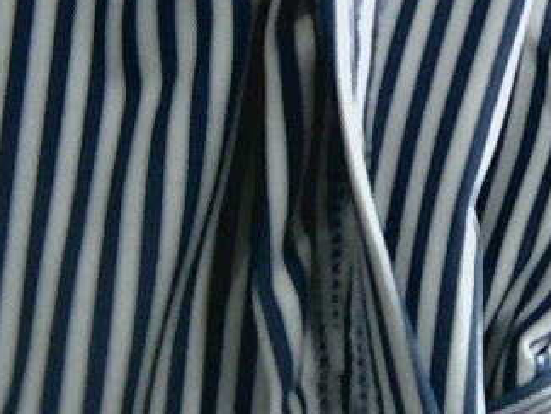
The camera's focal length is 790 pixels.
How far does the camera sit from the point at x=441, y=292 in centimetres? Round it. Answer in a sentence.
The picture puts the point at x=441, y=292 at a depth of 13 cm.

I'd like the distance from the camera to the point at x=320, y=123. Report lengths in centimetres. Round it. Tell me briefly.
The point at x=320, y=123 is at a depth of 13 cm.

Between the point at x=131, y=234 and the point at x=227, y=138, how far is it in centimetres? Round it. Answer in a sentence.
In the real scene, the point at x=227, y=138 and the point at x=131, y=234 are separated by 2 cm, point to point.

